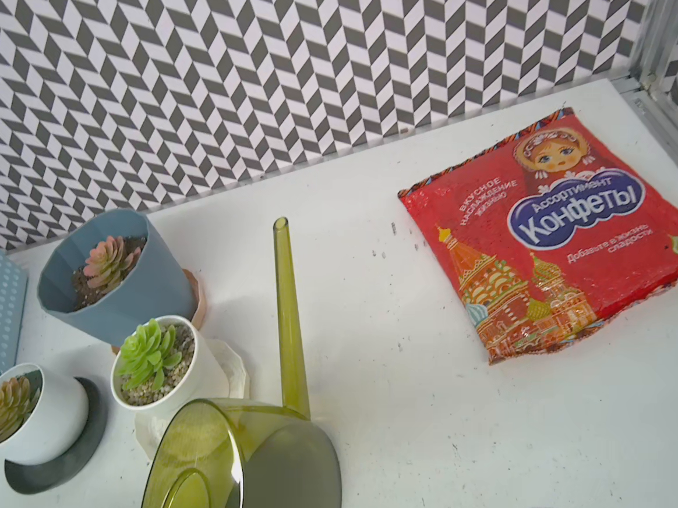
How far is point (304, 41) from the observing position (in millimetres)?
529

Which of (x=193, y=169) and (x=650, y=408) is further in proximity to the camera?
(x=193, y=169)

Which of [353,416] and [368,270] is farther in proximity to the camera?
[368,270]

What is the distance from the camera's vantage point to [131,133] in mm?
589

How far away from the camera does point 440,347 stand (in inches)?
15.64

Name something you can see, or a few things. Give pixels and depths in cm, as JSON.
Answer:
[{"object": "green succulent", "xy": [148, 355], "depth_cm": 34.3}]

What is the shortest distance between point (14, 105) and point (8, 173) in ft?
0.42

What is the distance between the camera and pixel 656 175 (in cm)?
46.8

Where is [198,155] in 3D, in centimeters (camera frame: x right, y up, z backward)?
(-22.3, 14.2, -62.5)

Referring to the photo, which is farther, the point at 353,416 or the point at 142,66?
the point at 142,66

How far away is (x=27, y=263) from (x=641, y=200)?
88.3 centimetres

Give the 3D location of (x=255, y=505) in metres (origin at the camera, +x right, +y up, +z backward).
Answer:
(-0.050, -0.142, -0.217)

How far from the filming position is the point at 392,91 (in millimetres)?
585

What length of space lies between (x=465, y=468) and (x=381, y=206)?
31.3 centimetres

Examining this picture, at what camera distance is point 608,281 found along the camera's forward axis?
36.1 centimetres

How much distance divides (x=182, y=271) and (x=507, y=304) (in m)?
0.37

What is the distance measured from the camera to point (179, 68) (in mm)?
536

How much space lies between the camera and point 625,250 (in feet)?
1.22
